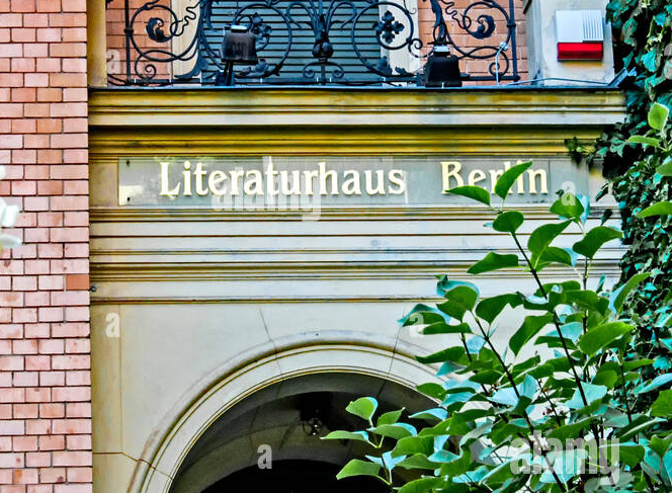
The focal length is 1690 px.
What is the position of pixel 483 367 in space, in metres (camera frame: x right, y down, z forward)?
(0.33, 0.27, 3.77)

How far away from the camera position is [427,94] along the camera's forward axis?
32.2 feet

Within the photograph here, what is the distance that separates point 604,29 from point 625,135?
0.70 m

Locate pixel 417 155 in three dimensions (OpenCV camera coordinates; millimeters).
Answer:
(472, -529, 9870)

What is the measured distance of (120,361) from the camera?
9.40 m

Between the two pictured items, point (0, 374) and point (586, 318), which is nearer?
point (586, 318)

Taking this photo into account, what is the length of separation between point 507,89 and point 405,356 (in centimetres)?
165

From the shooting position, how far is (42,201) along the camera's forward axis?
8.94 metres

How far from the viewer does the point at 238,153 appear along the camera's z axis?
975 centimetres

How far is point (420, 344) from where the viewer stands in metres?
9.54

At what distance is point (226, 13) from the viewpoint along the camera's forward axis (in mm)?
11093

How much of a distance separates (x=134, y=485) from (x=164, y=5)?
2.99 meters

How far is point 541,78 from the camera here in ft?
33.0

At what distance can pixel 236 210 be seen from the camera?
9.66m

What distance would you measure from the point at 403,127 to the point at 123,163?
5.31 ft

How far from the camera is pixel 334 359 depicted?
9.64m

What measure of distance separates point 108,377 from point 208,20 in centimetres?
218

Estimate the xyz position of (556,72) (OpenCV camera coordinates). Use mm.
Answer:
(1292, -1023, 10020)

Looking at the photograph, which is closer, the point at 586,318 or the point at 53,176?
the point at 586,318

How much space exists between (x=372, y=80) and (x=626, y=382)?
23.6ft
